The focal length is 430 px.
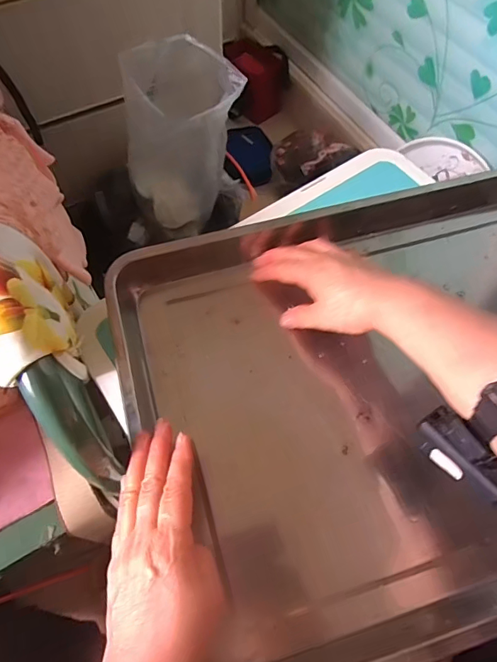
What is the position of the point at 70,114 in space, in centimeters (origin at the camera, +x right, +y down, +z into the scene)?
(-33.3, -40.5, 80.8)

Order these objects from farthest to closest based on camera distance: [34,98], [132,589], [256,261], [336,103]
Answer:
[336,103] > [34,98] > [256,261] > [132,589]

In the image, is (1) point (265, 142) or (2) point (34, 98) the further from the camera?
(1) point (265, 142)

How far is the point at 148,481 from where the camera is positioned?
327mm

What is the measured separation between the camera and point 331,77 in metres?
1.057

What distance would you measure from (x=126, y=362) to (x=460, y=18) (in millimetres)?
789

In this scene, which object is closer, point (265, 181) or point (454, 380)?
point (454, 380)

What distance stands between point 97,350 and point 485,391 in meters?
0.356

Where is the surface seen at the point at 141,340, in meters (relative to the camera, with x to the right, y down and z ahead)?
(-0.108, 0.010, 0.436)

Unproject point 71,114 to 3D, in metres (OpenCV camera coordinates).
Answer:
(-0.331, -0.405, 0.808)

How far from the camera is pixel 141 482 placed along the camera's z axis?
331 millimetres

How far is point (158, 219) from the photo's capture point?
0.888 m

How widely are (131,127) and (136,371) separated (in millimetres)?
518

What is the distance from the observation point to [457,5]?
713mm

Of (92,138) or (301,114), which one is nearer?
(92,138)

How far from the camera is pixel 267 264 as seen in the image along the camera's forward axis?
0.449m

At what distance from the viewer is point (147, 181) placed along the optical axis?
0.835m

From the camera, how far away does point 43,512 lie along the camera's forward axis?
0.412 meters

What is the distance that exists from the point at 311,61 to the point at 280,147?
10.09 inches

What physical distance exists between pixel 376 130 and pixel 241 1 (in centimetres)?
56.8

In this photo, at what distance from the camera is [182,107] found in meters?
0.824

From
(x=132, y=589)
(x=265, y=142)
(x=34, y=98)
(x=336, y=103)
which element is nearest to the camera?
(x=132, y=589)

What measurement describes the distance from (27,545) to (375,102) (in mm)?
1036
